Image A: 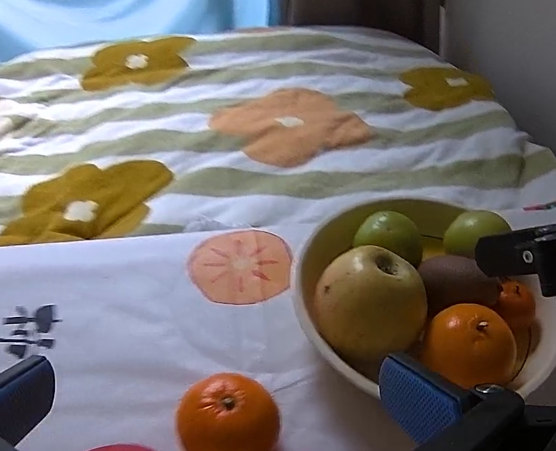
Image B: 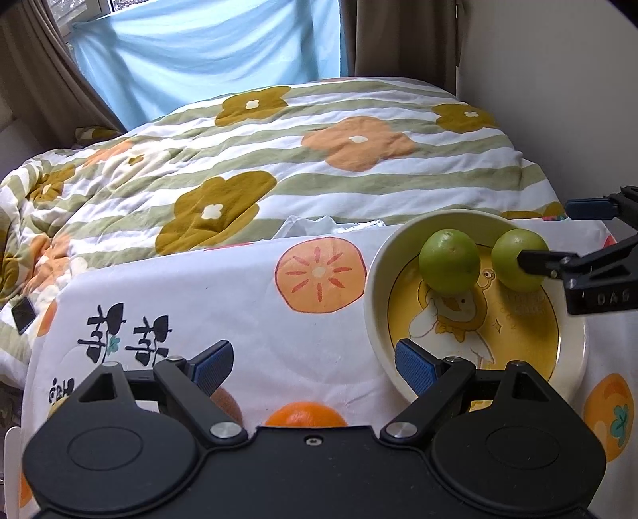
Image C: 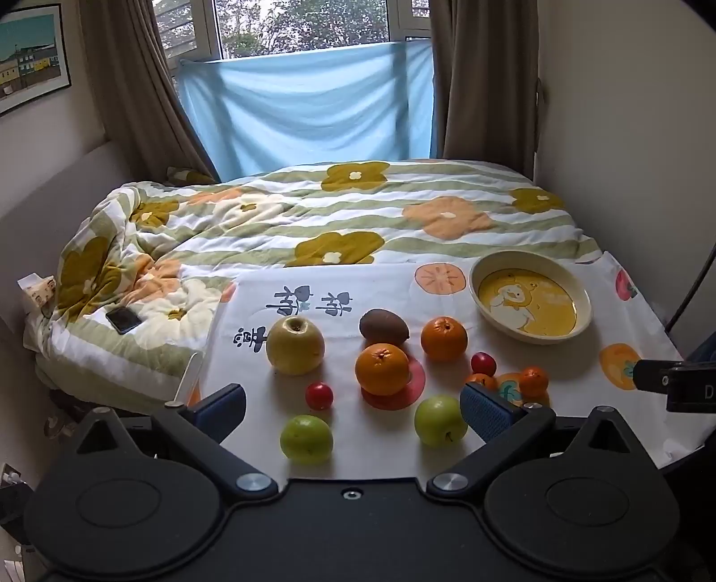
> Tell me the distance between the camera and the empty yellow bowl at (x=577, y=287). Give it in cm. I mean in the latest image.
The distance from the camera to the empty yellow bowl at (x=577, y=287) is 44.7 centimetres.
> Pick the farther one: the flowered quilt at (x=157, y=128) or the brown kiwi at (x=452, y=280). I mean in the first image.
Of the flowered quilt at (x=157, y=128) and the brown kiwi at (x=452, y=280), the more distant from the viewpoint is the flowered quilt.
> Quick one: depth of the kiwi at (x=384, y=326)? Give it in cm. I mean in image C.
In camera coordinates, the kiwi at (x=384, y=326) has a depth of 42.4 centimetres.
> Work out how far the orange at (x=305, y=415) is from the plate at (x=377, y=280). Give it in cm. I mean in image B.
The actual distance between the orange at (x=305, y=415) and the plate at (x=377, y=280) is close to 11.2 centimetres.
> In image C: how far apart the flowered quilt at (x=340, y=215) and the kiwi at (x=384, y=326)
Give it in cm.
The kiwi at (x=384, y=326) lies at a distance from the flowered quilt at (x=340, y=215) of about 74.8 centimetres.
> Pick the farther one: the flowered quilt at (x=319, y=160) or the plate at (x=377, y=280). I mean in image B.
Comparing how far the flowered quilt at (x=319, y=160) and the plate at (x=377, y=280) are from the camera, the farther is the flowered quilt.
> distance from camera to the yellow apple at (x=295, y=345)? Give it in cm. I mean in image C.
The yellow apple at (x=295, y=345) lies at roughly 38.6 centimetres from the camera.
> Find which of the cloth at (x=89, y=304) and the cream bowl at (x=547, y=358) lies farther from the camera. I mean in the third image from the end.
Comparing how far the cloth at (x=89, y=304) and the cream bowl at (x=547, y=358) are from the camera, the farther is the cloth.
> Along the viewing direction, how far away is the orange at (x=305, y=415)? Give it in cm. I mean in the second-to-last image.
The distance from the camera to the orange at (x=305, y=415) is 16.4 centimetres.
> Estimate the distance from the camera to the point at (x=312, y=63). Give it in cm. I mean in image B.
Relative to the camera, the point at (x=312, y=63) sits at a depth of 118.6 centimetres.
